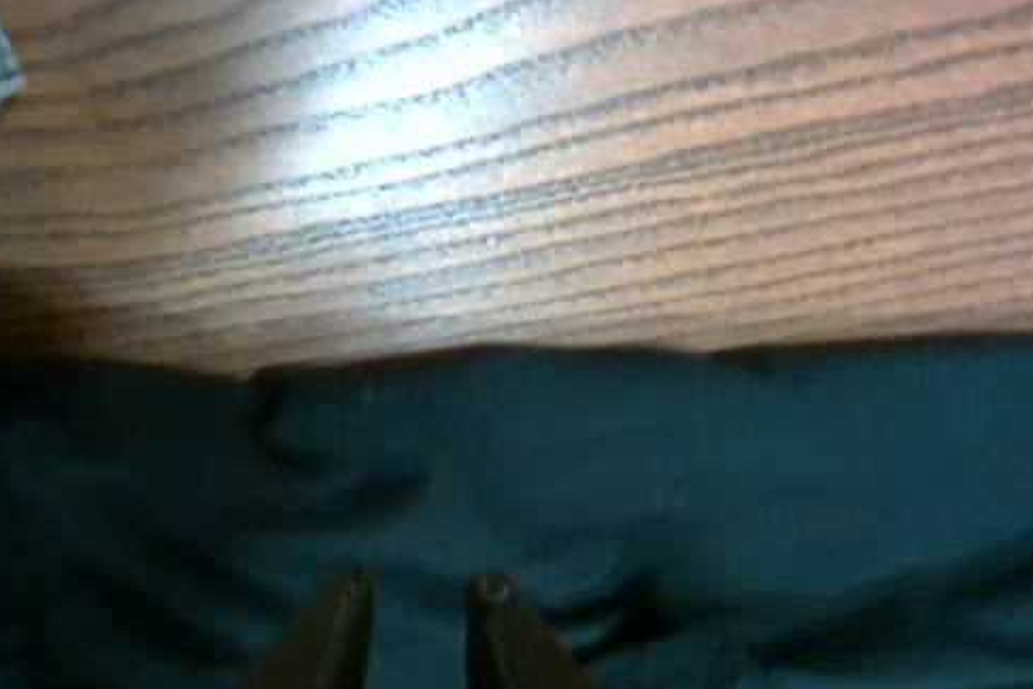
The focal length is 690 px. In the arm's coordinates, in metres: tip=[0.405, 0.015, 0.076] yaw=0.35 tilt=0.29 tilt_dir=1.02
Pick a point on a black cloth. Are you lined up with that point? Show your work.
Black cloth: pixel (632, 473)
Spot straight below the gripper: (341, 390)
Error right in the picture: about 0.084 m
Error up in the picture: about -0.032 m
Picture right, in the arm's axes = (cos(yaw), sin(yaw)) = (cos(0.35), sin(0.35)) = (0.939, 0.343)
Picture up, in the arm's axes = (-sin(yaw), cos(yaw)) = (-0.343, 0.939)
Move = error right * picture right + error up * picture up = 0.084 * (0.939, 0.343) + (-0.032) * (-0.343, 0.939) = (0.090, -0.001) m
Target = tip + move = (0.405, 0.015) + (0.090, -0.001) = (0.495, 0.014) m
Length of the move = sqrt(0.090^2 + (-0.001)^2) = 0.090 m
Lined up (within 0.02 m)? 0.090 >= 0.02, so no
